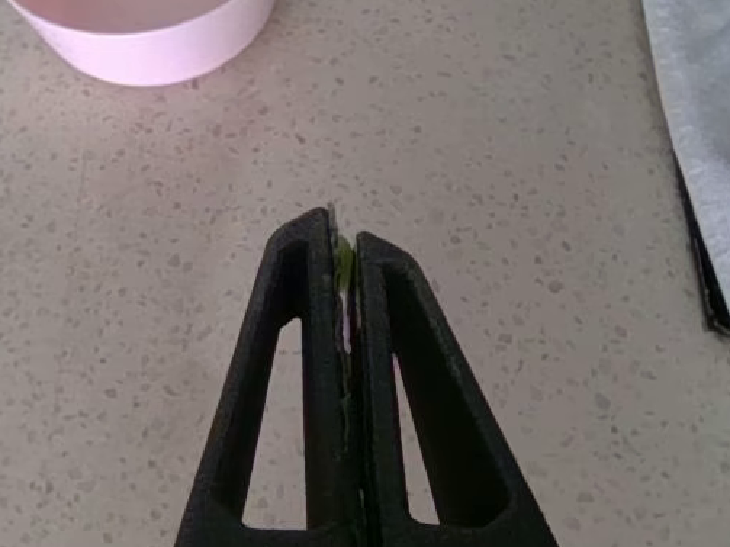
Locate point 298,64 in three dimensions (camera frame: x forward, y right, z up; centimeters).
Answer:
(36.8, -2.7, 8.1)

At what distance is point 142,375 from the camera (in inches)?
12.16

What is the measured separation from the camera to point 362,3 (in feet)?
1.256

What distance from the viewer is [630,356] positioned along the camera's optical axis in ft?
1.028

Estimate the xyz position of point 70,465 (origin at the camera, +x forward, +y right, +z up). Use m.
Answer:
(0.295, -0.095, -0.062)

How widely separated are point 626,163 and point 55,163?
20.8 cm

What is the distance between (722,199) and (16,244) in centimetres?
24.6

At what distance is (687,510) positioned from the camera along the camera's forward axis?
29.1 cm

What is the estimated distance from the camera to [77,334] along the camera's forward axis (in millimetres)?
315

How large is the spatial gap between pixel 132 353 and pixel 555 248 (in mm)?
147

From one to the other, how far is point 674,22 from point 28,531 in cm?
29.3

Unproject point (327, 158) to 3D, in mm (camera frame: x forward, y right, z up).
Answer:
(348, -15, 42)

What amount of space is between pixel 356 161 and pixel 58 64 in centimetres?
12.8

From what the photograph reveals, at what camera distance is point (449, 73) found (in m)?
0.366

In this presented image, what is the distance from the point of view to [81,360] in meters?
0.311

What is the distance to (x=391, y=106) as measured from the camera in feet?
1.179

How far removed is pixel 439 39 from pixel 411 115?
0.124ft

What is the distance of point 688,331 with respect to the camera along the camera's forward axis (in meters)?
0.317
